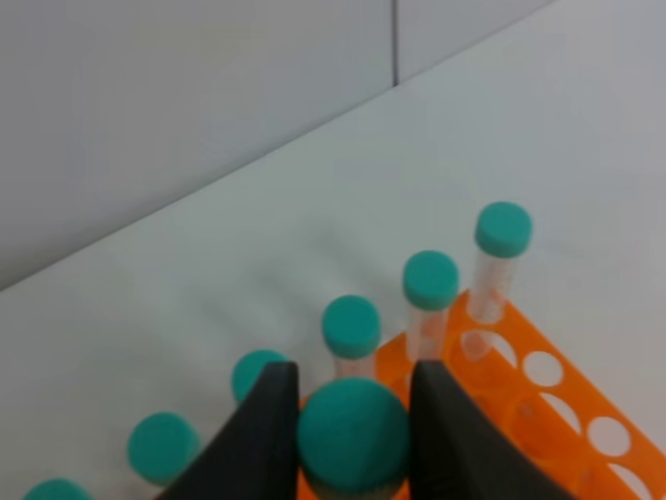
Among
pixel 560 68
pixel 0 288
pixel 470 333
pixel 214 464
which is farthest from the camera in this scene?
pixel 560 68

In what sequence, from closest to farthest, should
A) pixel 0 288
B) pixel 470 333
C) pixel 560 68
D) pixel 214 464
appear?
pixel 214 464 < pixel 470 333 < pixel 0 288 < pixel 560 68

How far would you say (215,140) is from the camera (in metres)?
0.403

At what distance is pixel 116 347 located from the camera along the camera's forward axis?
34.1cm

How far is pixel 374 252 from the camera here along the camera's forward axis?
1.222 ft

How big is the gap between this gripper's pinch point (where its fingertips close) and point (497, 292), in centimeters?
16.0

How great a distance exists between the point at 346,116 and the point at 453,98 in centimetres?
8.0

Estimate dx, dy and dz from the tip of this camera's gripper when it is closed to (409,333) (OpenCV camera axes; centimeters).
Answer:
(2.6, 0.4, 14.1)

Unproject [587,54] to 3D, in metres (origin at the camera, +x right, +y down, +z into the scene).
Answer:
(0.190, -0.152, 0.487)

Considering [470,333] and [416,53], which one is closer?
[470,333]

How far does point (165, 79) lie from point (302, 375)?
0.592 ft

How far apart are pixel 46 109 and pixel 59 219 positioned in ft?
0.238

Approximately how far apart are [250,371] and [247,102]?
0.776ft

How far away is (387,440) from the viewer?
0.106 m

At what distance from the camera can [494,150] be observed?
42.4 centimetres

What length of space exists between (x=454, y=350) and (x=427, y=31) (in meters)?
0.267

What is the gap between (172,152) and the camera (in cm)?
38.8

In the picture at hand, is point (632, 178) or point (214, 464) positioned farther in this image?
point (632, 178)

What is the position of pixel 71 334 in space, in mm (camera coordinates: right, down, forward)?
(-146, 44, 348)

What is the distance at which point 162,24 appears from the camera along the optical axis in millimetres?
335

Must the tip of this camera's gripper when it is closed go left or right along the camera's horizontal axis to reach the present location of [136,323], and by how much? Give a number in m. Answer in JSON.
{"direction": "left", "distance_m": 0.115}

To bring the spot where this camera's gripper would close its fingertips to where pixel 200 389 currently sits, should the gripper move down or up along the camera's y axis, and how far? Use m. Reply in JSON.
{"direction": "down", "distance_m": 0.038}

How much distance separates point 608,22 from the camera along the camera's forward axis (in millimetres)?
513

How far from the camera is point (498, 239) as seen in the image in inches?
9.21

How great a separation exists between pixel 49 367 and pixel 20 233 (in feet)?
0.268

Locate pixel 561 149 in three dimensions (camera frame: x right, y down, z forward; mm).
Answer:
(147, -69, 420)

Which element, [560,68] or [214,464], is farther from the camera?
[560,68]
